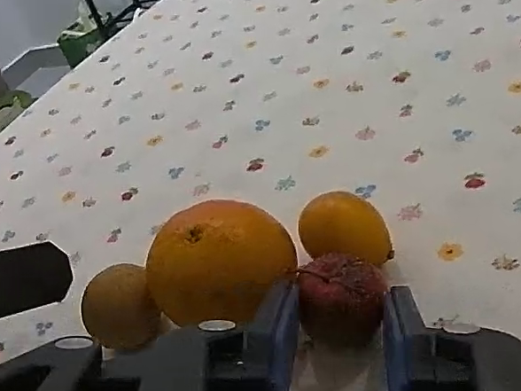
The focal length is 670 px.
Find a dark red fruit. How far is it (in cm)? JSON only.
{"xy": [343, 297], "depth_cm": 13.7}
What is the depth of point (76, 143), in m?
0.318
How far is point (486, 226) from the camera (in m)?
0.195
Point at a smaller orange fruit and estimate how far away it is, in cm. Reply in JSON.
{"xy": [346, 229], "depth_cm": 18.4}
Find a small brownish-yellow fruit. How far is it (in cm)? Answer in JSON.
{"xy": [121, 306], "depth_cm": 18.4}
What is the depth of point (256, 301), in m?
0.159
